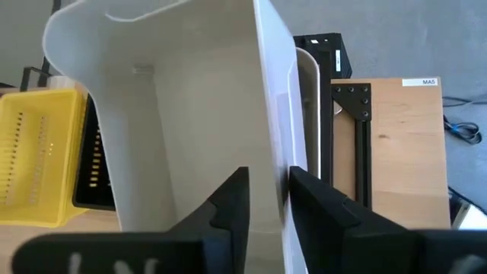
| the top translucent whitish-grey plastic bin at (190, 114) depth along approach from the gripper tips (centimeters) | 10.0 |
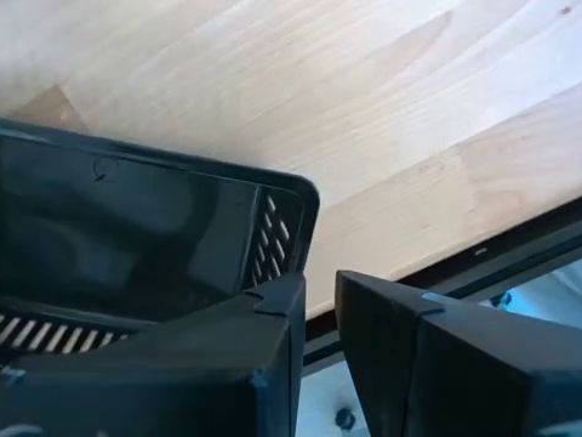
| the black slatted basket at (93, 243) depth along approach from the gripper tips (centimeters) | 7.2 |
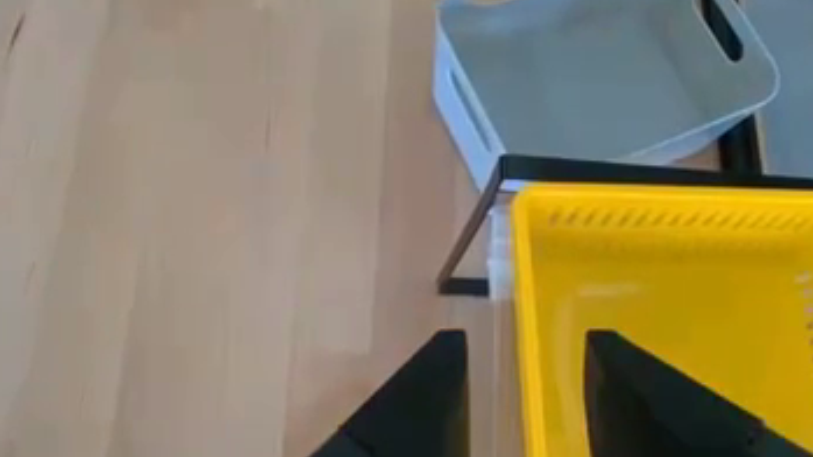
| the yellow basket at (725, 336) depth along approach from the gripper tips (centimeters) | 19.2 |
